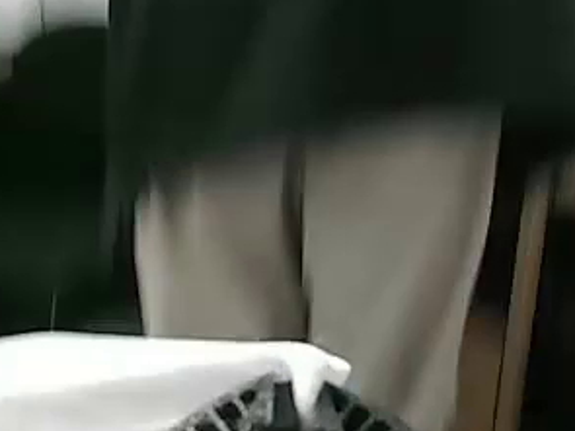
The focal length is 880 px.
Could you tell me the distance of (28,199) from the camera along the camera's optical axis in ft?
5.78

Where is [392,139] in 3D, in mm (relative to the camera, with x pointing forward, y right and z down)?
(652, 78, -56)

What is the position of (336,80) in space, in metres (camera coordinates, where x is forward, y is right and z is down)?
(0.614, 0.034, -0.093)

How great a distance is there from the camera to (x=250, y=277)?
0.73 meters

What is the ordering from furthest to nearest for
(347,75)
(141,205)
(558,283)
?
(558,283) > (141,205) > (347,75)

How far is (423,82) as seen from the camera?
2.065ft

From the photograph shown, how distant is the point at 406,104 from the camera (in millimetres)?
632

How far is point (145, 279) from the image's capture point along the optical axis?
76.6 centimetres

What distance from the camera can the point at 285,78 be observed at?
2.024 feet

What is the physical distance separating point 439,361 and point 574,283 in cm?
74.9

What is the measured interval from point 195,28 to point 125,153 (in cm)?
12.5

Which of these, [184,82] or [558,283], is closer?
[184,82]

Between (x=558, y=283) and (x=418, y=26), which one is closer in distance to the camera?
(x=418, y=26)

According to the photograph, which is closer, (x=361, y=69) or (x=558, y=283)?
(x=361, y=69)

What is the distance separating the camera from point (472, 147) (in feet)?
2.18

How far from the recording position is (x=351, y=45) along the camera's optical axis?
0.61 meters

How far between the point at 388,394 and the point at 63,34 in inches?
45.67

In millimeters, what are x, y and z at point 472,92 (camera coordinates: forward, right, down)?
(639, 135, -89)

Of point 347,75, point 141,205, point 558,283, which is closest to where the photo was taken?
point 347,75

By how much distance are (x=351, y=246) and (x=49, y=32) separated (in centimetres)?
115.1

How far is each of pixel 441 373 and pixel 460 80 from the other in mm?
262

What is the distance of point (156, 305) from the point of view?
765 millimetres
